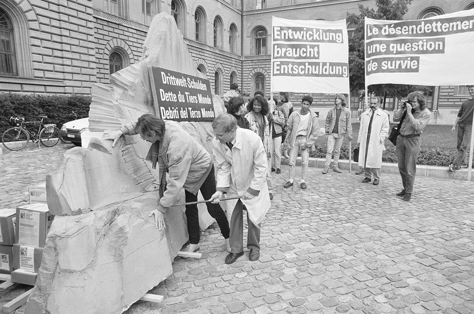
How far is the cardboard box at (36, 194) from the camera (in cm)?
350.2
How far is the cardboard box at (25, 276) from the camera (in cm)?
293.6
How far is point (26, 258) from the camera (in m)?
2.98
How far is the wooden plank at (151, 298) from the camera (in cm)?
275.6
